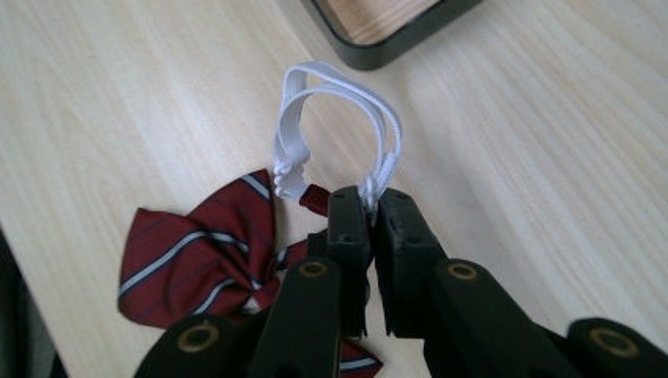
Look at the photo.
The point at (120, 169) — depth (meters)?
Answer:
About 0.202 meters
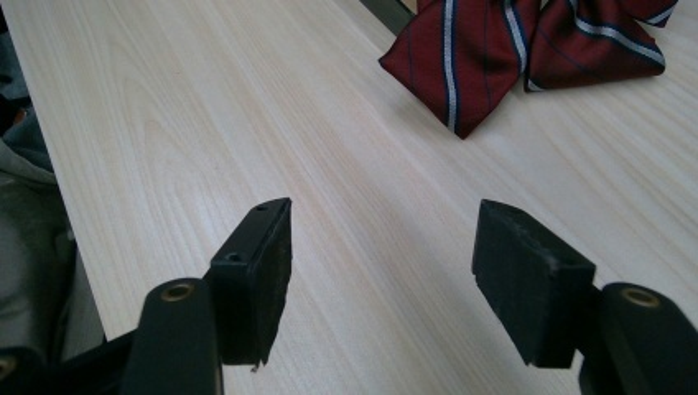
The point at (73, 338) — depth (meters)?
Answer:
About 0.265 meters
